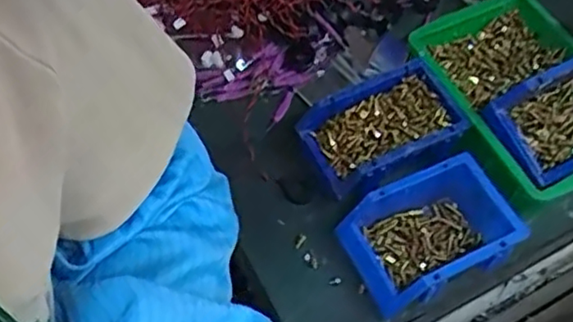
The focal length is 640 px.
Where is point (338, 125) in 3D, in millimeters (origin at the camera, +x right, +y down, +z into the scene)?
(57, -39, 704)

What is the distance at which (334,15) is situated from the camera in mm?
812

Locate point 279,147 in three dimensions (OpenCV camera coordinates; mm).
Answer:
(-8, -15, 736)

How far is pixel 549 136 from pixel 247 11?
0.377 m

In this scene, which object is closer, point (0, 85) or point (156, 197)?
point (0, 85)

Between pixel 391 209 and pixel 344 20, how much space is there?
0.274m

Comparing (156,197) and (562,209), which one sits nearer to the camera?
(156,197)

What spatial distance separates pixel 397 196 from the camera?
666 millimetres

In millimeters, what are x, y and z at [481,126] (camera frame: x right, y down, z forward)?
(209, -37, 682)

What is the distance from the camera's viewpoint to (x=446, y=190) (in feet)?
2.271

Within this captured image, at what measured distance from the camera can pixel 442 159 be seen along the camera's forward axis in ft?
2.181

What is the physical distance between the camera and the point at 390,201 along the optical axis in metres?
0.666

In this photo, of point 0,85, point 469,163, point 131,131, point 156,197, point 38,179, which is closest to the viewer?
point 0,85

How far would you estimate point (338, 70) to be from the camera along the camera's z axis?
2.581ft

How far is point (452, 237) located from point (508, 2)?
1.083ft

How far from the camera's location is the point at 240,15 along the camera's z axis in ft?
2.558

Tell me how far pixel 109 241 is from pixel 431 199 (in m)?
0.472

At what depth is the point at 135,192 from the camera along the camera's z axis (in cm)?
29.1

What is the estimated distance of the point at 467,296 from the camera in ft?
2.250

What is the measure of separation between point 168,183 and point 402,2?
616 millimetres

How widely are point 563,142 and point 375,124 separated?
203 millimetres

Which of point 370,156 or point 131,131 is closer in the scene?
point 131,131

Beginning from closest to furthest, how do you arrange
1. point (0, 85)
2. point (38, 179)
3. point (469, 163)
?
point (0, 85) < point (38, 179) < point (469, 163)
